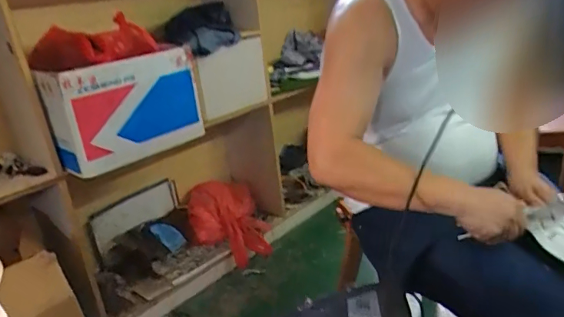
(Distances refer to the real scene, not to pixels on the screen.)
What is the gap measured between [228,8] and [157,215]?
81.9cm

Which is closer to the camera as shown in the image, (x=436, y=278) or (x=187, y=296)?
(x=436, y=278)

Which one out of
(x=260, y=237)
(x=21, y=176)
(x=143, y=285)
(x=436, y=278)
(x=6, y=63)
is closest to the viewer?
(x=436, y=278)

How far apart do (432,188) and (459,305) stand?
0.26 metres

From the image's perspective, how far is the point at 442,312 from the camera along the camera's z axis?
4.454 feet

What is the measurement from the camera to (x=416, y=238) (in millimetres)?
850

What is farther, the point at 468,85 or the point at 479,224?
the point at 468,85

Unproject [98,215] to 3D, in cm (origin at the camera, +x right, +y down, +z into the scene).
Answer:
(-65.8, 20.6, 162.3)

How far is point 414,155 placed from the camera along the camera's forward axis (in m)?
0.95

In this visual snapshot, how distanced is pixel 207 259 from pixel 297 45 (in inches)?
37.48

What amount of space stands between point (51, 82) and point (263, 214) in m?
1.15

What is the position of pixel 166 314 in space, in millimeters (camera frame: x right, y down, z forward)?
(-384, 517, 1501)

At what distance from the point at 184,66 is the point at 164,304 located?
80.7 centimetres

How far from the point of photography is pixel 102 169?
114.9 centimetres

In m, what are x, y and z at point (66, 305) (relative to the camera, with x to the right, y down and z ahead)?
(-0.529, 0.359, 1.108)

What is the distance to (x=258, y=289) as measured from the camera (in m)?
1.64

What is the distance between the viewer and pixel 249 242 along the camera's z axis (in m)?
1.74

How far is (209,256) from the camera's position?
1685mm

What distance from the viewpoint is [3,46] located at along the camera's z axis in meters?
1.05

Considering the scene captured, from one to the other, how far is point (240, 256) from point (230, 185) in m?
0.38

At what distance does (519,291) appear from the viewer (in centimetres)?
76.2

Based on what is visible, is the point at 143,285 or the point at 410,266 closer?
the point at 410,266

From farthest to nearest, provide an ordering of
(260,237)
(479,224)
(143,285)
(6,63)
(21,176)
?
1. (260,237)
2. (143,285)
3. (21,176)
4. (6,63)
5. (479,224)
